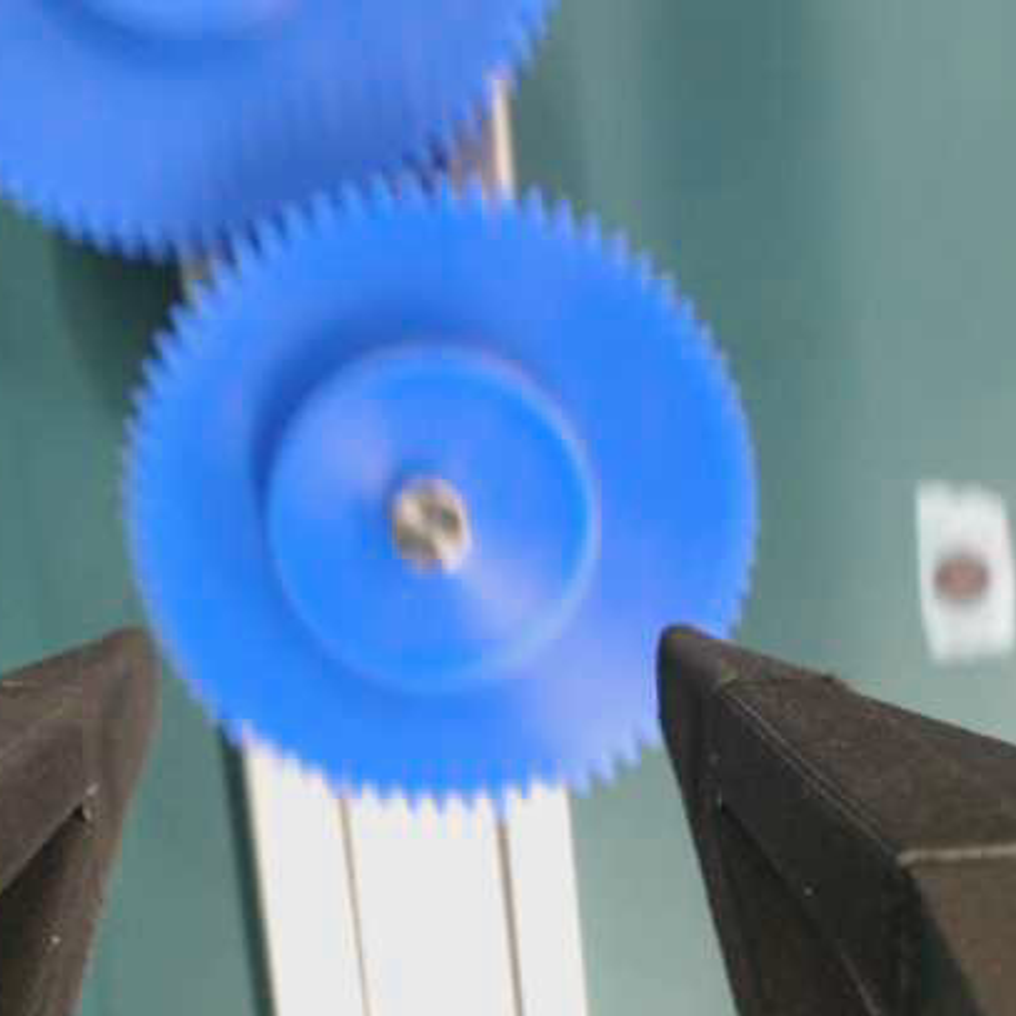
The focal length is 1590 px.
width of the small gear (inches): 4
